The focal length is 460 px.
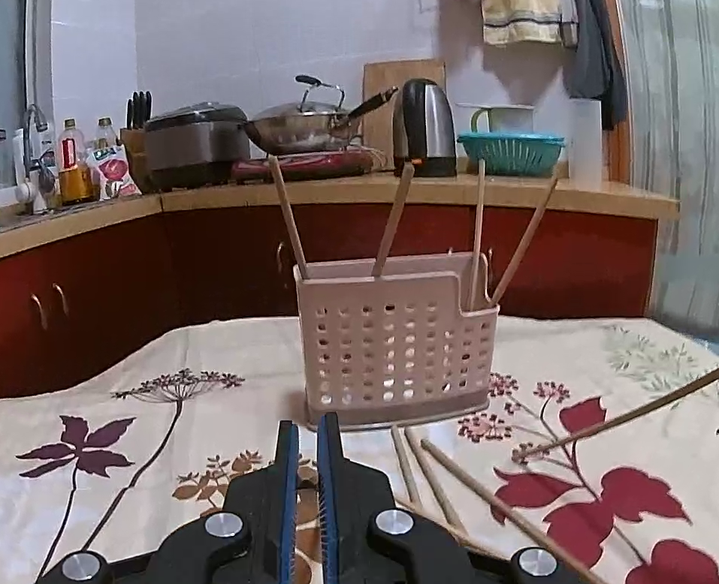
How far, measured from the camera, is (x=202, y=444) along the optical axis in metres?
0.396

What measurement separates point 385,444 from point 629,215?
2.131ft

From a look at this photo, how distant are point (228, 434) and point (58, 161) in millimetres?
1190

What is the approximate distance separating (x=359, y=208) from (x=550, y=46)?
86.6 centimetres

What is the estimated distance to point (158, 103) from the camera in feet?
5.235

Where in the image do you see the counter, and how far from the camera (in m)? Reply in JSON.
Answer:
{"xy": [564, 199], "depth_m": 0.772}

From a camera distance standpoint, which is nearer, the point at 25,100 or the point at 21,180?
the point at 21,180

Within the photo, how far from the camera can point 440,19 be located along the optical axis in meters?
1.240

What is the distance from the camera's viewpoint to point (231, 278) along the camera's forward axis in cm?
105.2

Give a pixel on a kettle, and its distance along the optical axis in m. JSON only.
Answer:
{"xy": [426, 130], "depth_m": 0.970}

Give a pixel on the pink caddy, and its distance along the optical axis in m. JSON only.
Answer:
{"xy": [393, 339], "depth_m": 0.401}

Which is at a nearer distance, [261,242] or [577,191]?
[577,191]

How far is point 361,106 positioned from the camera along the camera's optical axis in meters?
1.012

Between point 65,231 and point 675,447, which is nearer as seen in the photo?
point 675,447

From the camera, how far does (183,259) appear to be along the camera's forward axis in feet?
3.527

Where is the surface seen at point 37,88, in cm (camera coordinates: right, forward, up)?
(-110.7, 121.6, 75.3)

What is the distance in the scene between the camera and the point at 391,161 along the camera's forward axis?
1.330m

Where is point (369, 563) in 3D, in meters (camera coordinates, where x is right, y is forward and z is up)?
(0.003, 0.069, -0.046)

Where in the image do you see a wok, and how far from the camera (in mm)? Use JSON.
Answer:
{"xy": [302, 125], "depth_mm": 1095}

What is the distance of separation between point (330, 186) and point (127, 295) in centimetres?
51.7

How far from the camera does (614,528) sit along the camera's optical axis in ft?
0.896

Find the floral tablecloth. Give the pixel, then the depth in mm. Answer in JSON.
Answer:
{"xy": [39, 526], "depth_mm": 264}
